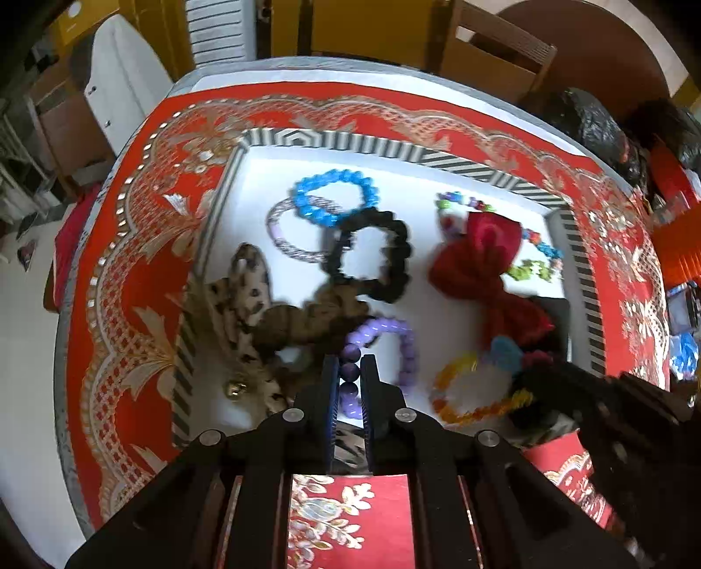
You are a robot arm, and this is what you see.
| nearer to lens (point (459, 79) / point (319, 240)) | Point (319, 240) |
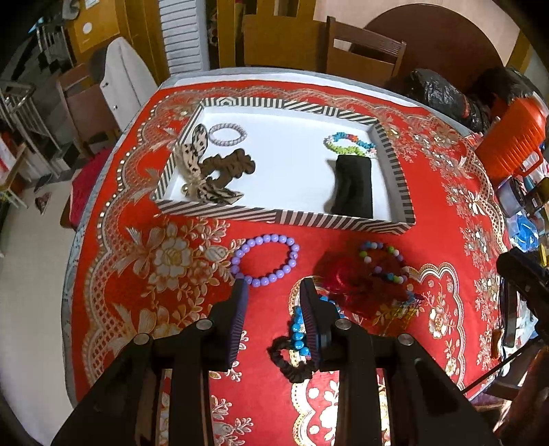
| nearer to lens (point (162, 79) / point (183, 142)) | Point (183, 142) |
